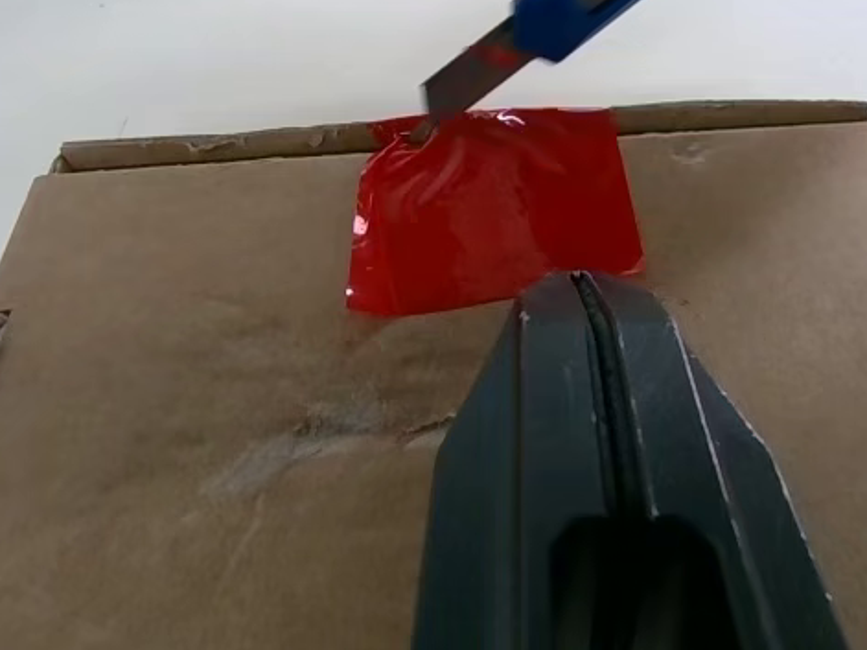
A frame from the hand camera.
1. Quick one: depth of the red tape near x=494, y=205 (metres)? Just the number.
0.115
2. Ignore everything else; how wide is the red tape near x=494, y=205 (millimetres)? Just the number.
43
